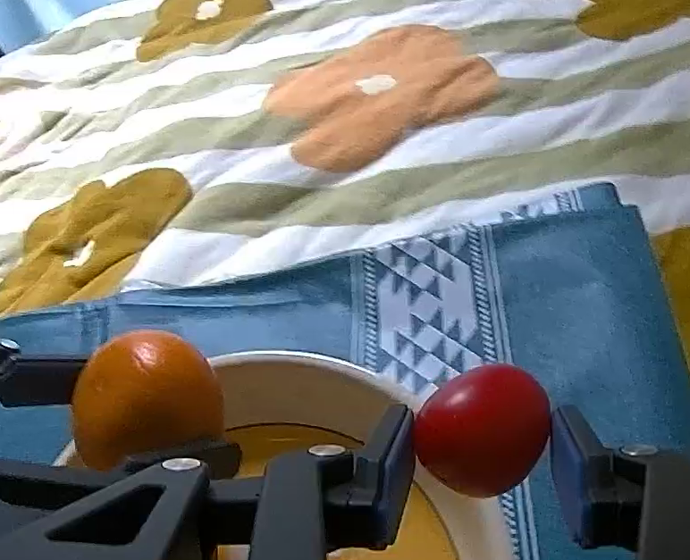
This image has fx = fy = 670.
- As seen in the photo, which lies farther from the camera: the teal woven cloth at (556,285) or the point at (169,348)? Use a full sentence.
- Of the two, the teal woven cloth at (556,285) and the point at (169,348), the farther is the teal woven cloth at (556,285).
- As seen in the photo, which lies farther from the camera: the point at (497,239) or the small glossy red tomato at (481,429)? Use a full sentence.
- Of the two, the point at (497,239) and the small glossy red tomato at (481,429), the farther is the point at (497,239).
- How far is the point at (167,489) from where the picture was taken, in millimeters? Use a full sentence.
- In this image, the depth of the point at (167,489) is roughly 89 millimeters.
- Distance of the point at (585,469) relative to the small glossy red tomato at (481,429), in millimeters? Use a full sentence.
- The estimated distance from the point at (585,469) to the small glossy red tomato at (481,429) is 34 millimeters.
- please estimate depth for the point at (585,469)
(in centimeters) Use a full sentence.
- The point at (585,469) appears at a camera distance of 10.2 centimeters.
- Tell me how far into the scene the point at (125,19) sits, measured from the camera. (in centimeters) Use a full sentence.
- The camera sees the point at (125,19) at a depth of 117.6 centimeters.
